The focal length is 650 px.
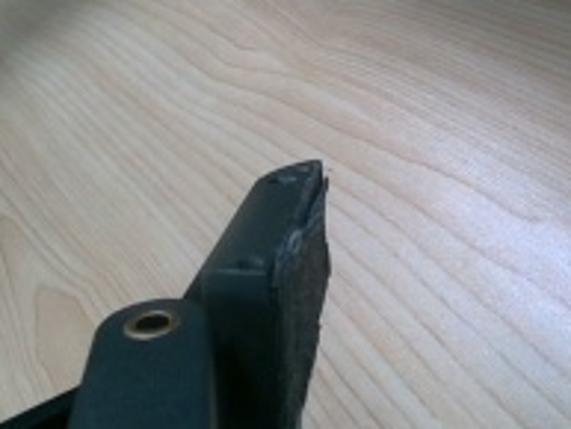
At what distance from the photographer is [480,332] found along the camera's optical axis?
165 mm

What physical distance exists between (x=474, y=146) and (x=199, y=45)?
161mm

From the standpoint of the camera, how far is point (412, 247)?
0.190 m

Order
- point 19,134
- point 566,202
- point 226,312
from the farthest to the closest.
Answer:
1. point 19,134
2. point 566,202
3. point 226,312

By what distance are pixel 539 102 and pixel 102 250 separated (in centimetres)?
17.4

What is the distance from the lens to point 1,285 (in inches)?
11.41

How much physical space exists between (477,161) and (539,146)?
20mm

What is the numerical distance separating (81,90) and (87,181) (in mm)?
69

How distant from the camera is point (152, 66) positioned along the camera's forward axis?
1.056 ft

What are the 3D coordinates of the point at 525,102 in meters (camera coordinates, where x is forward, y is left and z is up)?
(0.194, -0.076, 0.036)

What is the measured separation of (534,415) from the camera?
0.148 m

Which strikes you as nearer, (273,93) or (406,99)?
(406,99)

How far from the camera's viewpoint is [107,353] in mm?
69

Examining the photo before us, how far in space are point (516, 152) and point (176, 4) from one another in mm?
219

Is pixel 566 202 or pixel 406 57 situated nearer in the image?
pixel 566 202

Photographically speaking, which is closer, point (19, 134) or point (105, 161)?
point (105, 161)

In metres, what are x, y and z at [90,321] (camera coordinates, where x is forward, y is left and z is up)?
(0.250, 0.068, -0.038)

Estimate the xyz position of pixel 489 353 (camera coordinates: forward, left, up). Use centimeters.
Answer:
(16.2, -5.3, -3.6)

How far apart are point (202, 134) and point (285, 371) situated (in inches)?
8.13

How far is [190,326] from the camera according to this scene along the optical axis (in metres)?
0.072

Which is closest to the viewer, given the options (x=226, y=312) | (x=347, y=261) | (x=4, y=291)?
(x=226, y=312)

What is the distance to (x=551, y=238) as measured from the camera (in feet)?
0.548

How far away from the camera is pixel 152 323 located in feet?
0.244
